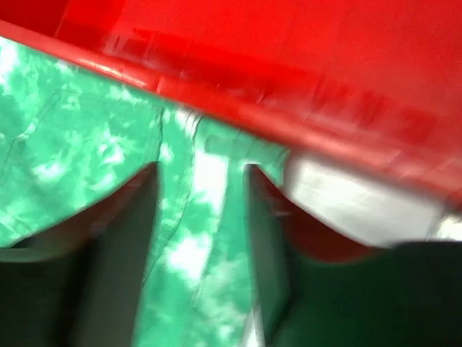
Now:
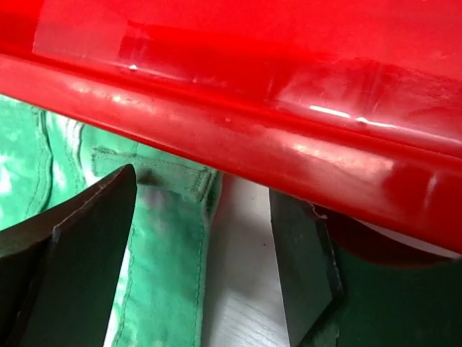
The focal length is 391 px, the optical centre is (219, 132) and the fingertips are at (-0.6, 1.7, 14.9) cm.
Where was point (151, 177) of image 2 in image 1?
[248, 153]
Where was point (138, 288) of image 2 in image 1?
[229, 221]
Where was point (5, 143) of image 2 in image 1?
[118, 128]
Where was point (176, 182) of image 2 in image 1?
[265, 156]
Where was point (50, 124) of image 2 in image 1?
[166, 118]
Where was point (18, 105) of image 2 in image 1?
[138, 103]
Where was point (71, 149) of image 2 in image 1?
[188, 135]
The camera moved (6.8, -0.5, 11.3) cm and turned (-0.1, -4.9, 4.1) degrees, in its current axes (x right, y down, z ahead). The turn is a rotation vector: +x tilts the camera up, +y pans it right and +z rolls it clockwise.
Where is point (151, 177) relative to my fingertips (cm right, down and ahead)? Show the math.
In image 1: (248, 153)
Lens distortion: small
Without the rotation = (248, 153) rotated by (0.1, 4.9, -4.1) degrees = (283, 149)
Disparity in x = 283 - 151 = 132 px
Pixels from centre = 283 - 219 = 64 px
Depth = (focal length × move right - pixels from centre × move ahead) / disparity = (391 × 6.8 - 64 × 11.3) / 132 = (2658.8 - 723.2) / 132 = 1935.6 / 132 = 14.7 cm
Right of the camera = (x - centre x) × depth / focal length = (151 - 219) × 14.7 / 391 = -2.6 cm
Down from the camera = (y - centre y) × depth / focal length = (177 - 132) × 14.7 / 391 = 1.7 cm
Offset = (right, down, depth) - fingertips = (-2.6, 1.7, 14.7) - (-0.6, 1.7, 14.9) = (-2.0, 0.0, -0.2) cm
Between the fingers? yes
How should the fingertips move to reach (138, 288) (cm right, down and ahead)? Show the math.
In image 1: (229, 221)
Lens distortion: small
Without the rotation = (229, 221) rotated by (0.1, 4.9, -4.1) degrees = (269, 219)
Disparity in x = 269 - 138 = 131 px
Pixels from centre = 269 - 219 = 50 px
Depth = (focal length × move right - pixels from centre × move ahead) / disparity = (391 × 6.8 - 50 × 11.3) / 131 = (2658.8 - 565) / 131 = 2093.8 / 131 = 16.0 cm
Right of the camera = (x - centre x) × depth / focal length = (138 - 219) × 16.0 / 391 = -3.3 cm
Down from the camera = (y - centre y) × depth / focal length = (288 - 132) × 16.0 / 391 = 6.4 cm
Offset = (right, down, depth) - fingertips = (-3.3, 6.4, 16.0) - (-0.6, 1.7, 14.9) = (-2.7, 4.7, 1.1) cm
Between the fingers? no
